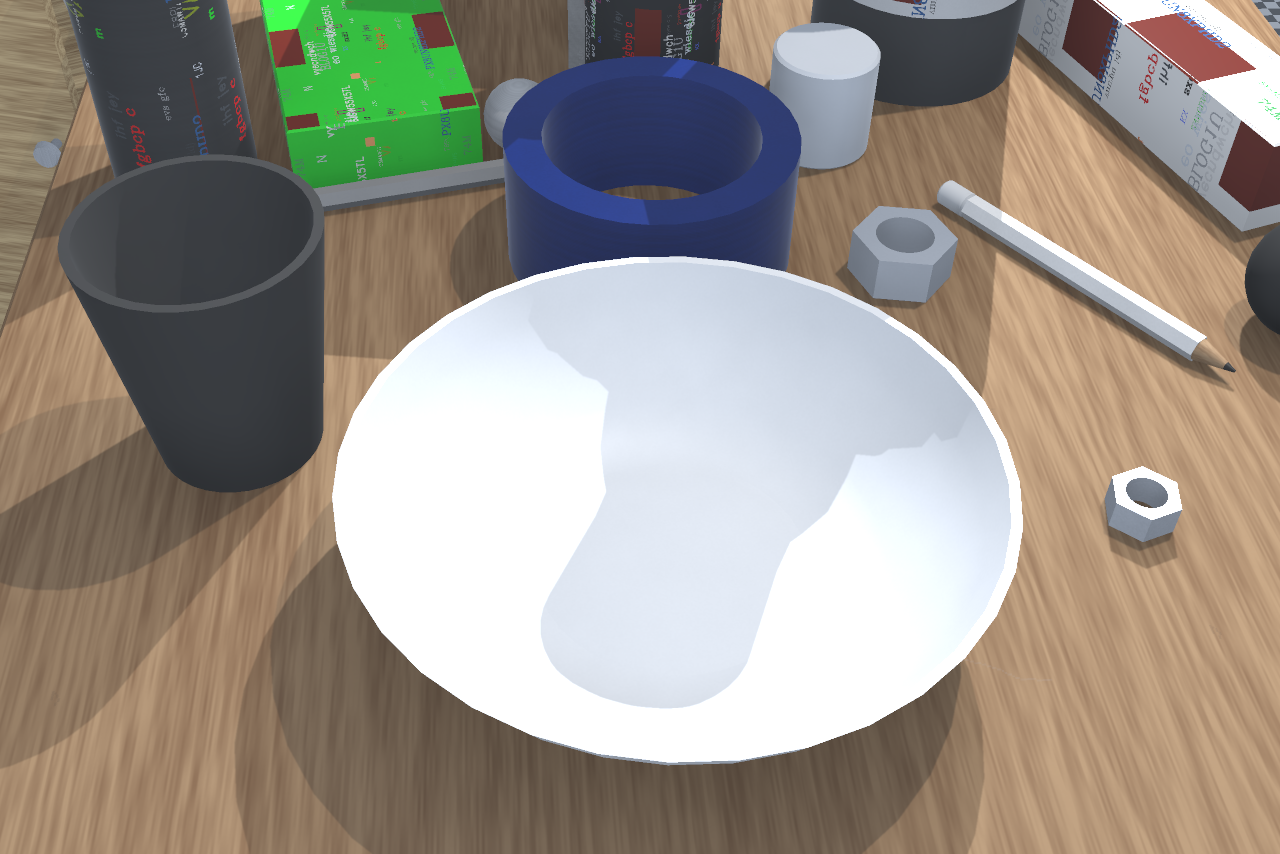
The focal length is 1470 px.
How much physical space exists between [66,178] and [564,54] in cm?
21.0

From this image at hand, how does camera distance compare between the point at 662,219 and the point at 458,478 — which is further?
the point at 662,219

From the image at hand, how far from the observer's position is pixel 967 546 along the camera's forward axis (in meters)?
0.398

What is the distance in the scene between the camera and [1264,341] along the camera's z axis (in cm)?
50.6

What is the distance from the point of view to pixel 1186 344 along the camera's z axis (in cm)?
49.4

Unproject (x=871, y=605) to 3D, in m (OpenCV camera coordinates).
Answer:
(0.064, 0.050, 0.408)

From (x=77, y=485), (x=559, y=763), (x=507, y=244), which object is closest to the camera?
(x=559, y=763)

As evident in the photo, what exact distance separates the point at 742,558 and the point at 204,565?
0.513 feet

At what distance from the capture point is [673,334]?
465mm

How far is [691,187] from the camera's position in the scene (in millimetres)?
561

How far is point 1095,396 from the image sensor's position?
485 mm

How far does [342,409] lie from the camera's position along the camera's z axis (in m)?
0.474

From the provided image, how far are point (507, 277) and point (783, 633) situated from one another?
182mm

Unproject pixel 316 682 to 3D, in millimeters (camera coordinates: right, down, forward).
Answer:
(-88, 69, 398)

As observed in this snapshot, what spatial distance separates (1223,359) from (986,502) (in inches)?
5.50

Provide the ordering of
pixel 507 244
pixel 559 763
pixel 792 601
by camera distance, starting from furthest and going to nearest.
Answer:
pixel 507 244
pixel 792 601
pixel 559 763

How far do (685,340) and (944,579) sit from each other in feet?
0.388

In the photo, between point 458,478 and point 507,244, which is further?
point 507,244

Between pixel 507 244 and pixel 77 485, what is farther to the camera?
pixel 507 244

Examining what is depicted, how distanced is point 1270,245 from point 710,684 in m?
0.250

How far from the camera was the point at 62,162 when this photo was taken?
56.8cm

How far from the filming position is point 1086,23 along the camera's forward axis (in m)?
0.605

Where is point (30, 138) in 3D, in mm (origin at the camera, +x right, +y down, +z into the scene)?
(-622, -295, 1498)
